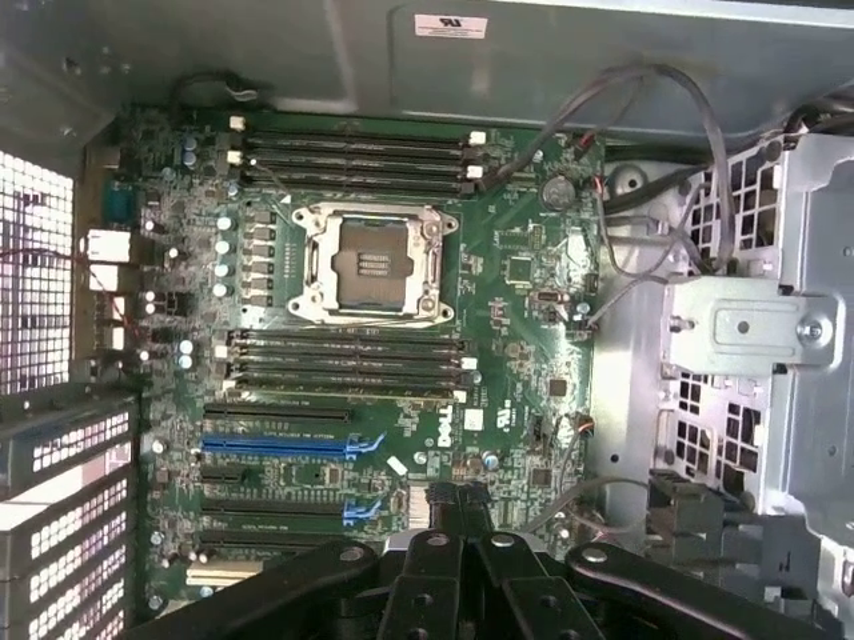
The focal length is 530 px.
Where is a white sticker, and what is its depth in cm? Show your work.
Pixel: (449, 23)
Endpoints: (413, 24), (485, 28)
Apparent size = sqrt((485 - 413)^2 + (28 - 24)^2) = 72 px
Physical size: about 3.1 cm
Depth = focal length * physical size / apparent size = 530 * 3.1 / 72 = 22.8 cm
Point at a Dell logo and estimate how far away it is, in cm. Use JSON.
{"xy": [443, 428], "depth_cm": 33.6}
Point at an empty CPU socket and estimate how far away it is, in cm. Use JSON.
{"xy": [367, 263], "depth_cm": 32.8}
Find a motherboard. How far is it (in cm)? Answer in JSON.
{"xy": [519, 266], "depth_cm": 33.4}
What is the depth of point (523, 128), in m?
0.333
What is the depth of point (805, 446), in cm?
26.6
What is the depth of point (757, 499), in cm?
26.9
